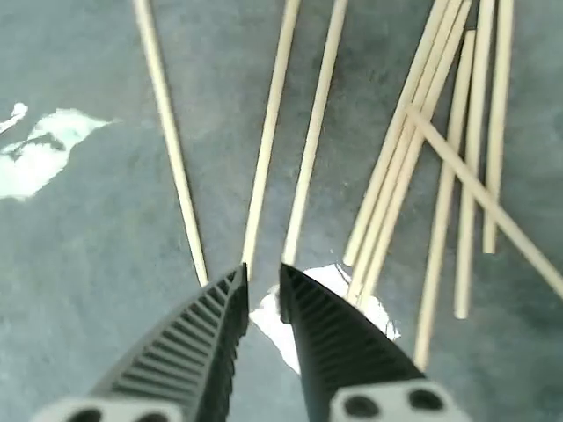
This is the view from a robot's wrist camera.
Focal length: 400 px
<question>Would you say the spot at <28, 407> or the spot at <58, 247> is farther from the camera? Answer in a sentence.</question>
<answer>The spot at <28, 407> is farther.</answer>
<question>Along the viewing direction, how far away is the spot at <73, 122> in inches? Tell me briefly.</question>
<answer>Around 6.8 inches.</answer>
<question>Please identify which of the spot at <495, 92> and the spot at <31, 309> is nearest the camera. Answer in a sentence.</question>
<answer>The spot at <495, 92> is nearer.</answer>
<question>Is it the spot at <237, 165> or the spot at <383, 335> that's farther from the camera? Answer in a sentence.</question>
<answer>The spot at <237, 165> is the farther one.</answer>
